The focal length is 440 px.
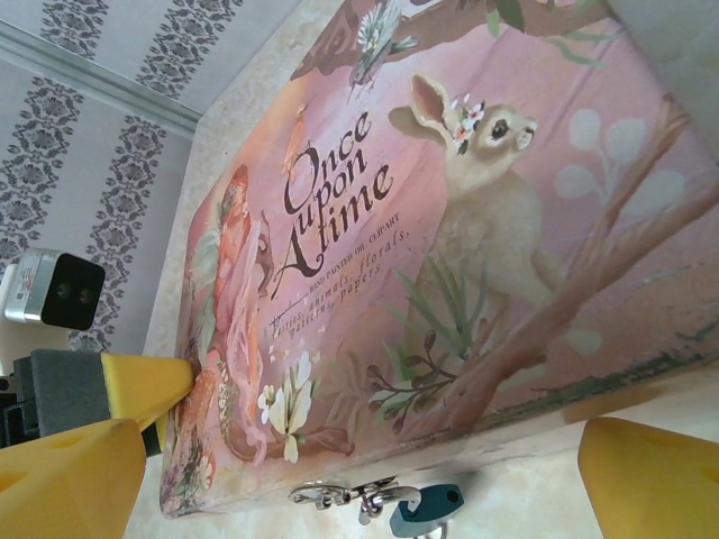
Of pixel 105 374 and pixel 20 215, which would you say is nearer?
pixel 105 374

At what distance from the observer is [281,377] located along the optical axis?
15.0cm

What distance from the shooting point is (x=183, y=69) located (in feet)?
2.279

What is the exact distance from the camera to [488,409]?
0.271 feet

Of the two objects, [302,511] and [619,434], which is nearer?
[619,434]

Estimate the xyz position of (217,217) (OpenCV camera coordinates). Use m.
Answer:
(-0.080, -0.032, 0.247)

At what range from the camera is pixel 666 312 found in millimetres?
63

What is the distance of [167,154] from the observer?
2.608 ft

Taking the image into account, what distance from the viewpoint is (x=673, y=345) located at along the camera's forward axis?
62 mm

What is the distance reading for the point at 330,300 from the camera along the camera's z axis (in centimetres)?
13.6

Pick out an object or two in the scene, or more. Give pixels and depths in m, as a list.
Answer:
- pink tin (472, 224): 0.097 m
- padlock (428, 506): 0.162 m

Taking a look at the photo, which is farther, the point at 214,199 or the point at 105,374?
the point at 214,199

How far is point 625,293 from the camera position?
68mm

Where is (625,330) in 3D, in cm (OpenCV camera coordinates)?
(4.1, 0.9, 6.7)

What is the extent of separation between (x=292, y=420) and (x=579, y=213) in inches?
3.97

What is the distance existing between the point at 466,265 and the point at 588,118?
36 mm

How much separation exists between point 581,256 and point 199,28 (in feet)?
2.240

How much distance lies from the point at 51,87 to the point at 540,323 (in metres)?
0.865
